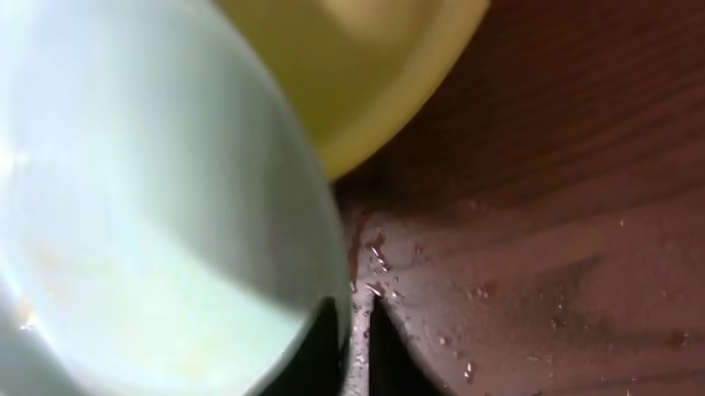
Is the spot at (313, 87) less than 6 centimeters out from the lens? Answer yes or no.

no

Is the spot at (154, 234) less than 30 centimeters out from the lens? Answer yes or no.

yes

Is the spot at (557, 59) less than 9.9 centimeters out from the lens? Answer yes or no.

no

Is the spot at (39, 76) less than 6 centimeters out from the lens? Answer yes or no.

no

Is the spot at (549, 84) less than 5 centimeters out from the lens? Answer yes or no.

no

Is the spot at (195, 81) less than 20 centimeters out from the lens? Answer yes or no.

yes

